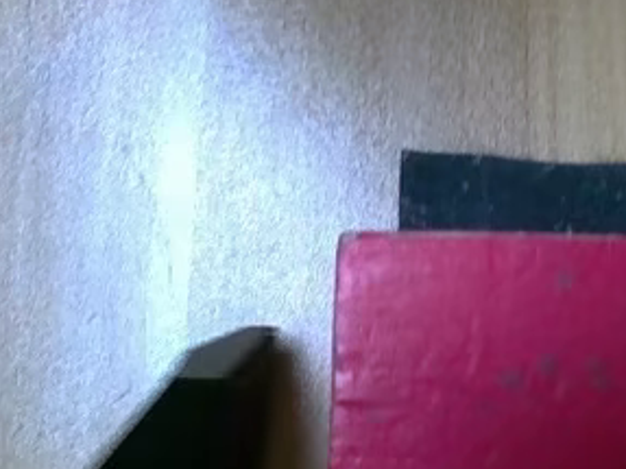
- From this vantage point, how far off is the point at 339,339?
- approx. 4 inches
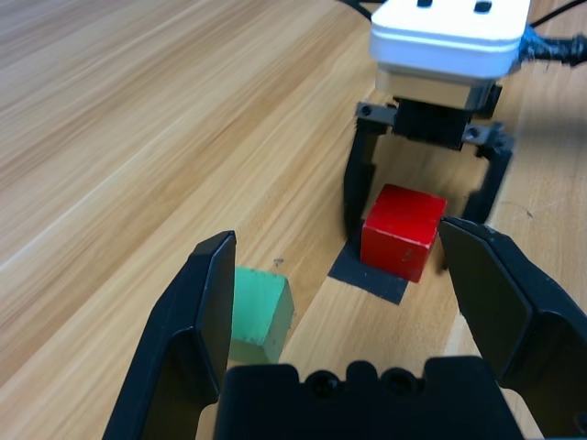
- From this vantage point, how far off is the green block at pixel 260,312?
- approx. 7 inches
